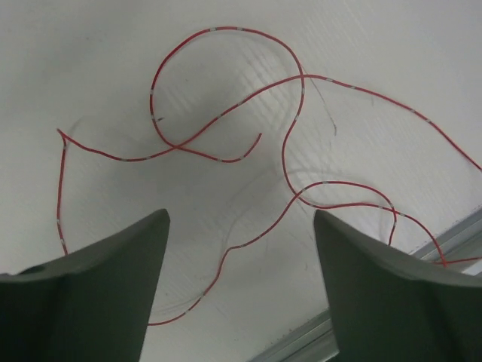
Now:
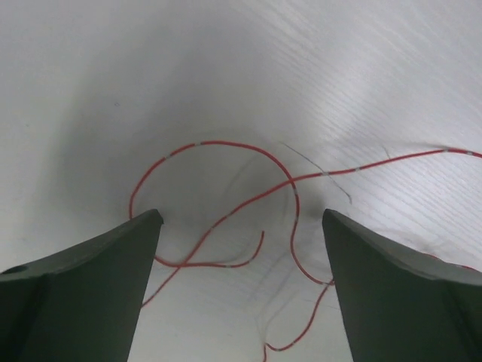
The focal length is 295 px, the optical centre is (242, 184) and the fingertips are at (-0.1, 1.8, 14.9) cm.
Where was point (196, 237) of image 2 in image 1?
[201, 124]
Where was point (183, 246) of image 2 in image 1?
[185, 129]
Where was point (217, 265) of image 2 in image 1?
[209, 156]
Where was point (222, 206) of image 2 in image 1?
[234, 93]
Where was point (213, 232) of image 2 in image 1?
[218, 121]
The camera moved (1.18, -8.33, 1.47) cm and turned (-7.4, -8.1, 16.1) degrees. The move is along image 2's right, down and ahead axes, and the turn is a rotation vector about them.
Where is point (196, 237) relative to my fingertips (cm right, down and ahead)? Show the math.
In image 1: (201, 124)
Lens distortion: small
Corrected for the turn = (201, 124) rotated by (7.4, 8.1, -16.1) degrees = (221, 93)
Disparity in y = 93 - 237 = -144 px
Pixels from centre = 93 - 184 = -91 px
Depth = (focal length · move down - pixels from centre · move ahead) / disparity = (295 · (-8.33) - (-91) · 1.47) / (-144) = (-2457.35 - (-133.77)) / (-144) = -2323.58 / (-144) = 16.1 cm
Right of the camera = (x - centre x) · depth / focal length = (196 - 242) · 16.1 / 295 = -2.5 cm
Down from the camera = (y - centre y) · depth / focal length = (237 - 184) · 16.1 / 295 = 2.9 cm
Offset = (right, down, depth) - fingertips = (-2.5, 2.9, 16.1) - (-0.1, 1.8, 14.9) = (-2.4, 1.1, 1.2) cm
Between the fingers? maybe
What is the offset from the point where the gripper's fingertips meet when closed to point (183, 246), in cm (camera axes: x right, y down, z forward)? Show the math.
In image 1: (185, 129)
Lens distortion: small
Corrected for the turn = (185, 129) rotated by (7.4, 8.1, -16.1) degrees = (207, 103)
Disparity in y = 103 - 246 = -143 px
Pixels from centre = 103 - 184 = -81 px
Depth = (focal length · move down - pixels from centre · move ahead) / disparity = (295 · (-8.33) - (-81) · 1.47) / (-143) = (-2457.35 - (-119.07)) / (-143) = -2338.28 / (-143) = 16.4 cm
Right of the camera = (x - centre x) · depth / focal length = (183 - 242) · 16.4 / 295 = -3.3 cm
Down from the camera = (y - centre y) · depth / focal length = (246 - 184) · 16.4 / 295 = 3.4 cm
Offset = (right, down, depth) - fingertips = (-3.3, 3.4, 16.4) - (-0.1, 1.8, 14.9) = (-3.2, 1.6, 1.5) cm
Between the fingers? no
